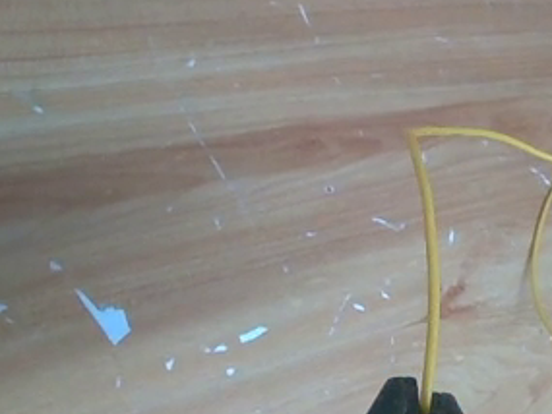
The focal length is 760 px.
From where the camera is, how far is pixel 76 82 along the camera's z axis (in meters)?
0.229

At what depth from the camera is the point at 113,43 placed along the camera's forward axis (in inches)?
9.22

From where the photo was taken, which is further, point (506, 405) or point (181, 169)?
point (506, 405)

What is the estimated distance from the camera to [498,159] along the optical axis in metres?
0.283

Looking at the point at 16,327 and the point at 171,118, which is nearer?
the point at 16,327

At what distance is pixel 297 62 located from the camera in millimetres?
256

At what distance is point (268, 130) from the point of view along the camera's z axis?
0.248 metres

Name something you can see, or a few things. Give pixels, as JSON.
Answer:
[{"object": "yellow wire", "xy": [430, 269]}]

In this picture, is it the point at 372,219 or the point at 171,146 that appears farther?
the point at 372,219

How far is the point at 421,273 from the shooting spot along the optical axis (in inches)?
10.34

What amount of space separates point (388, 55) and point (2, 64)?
12.1 centimetres

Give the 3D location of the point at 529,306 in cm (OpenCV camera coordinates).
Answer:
(9.7, 3.8, 27.9)

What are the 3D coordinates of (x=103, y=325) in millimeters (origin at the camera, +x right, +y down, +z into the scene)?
(-47, 34, 220)

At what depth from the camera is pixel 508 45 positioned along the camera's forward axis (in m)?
0.293

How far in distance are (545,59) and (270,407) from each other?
176 millimetres

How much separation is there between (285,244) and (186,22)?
0.072m

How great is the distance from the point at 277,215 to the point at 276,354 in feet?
0.144

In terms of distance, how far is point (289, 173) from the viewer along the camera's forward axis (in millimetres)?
249
